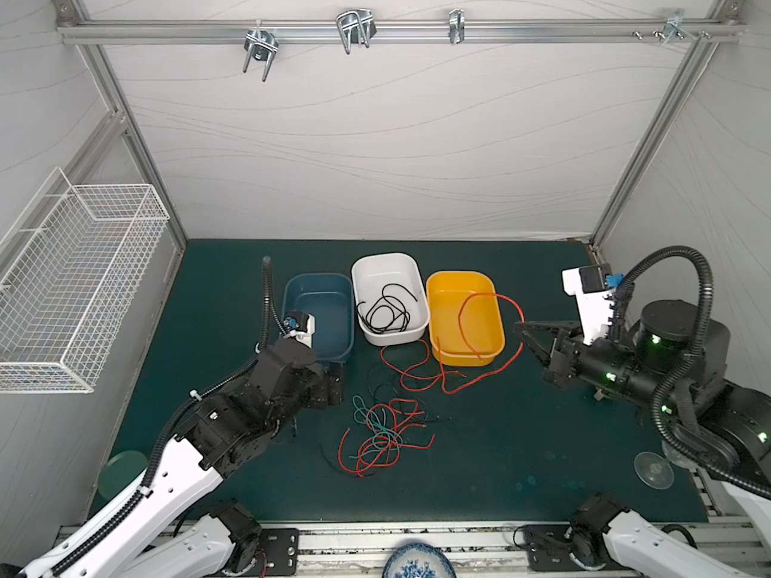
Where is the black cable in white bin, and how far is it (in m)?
(390, 314), 1.068 m
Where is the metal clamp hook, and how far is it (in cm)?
(260, 43), 81.1 cm
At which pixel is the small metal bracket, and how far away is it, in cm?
(456, 29), 79.6 cm
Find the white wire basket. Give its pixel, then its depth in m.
(44, 311), 0.691 m
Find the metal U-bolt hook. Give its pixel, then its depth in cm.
(355, 27), 78.0 cm
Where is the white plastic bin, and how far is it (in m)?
(390, 291), 1.117 m
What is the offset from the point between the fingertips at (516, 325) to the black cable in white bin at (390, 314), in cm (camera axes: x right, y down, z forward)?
-15.7, 2.1, 46.1
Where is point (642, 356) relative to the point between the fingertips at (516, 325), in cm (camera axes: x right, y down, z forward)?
7.5, 1.4, -16.4
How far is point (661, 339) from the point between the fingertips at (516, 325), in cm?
20.4
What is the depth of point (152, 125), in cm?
98.7
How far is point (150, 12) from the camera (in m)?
0.811
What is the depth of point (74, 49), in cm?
82.6
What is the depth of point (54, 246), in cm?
72.7
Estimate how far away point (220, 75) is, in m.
0.908
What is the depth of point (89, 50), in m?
0.836
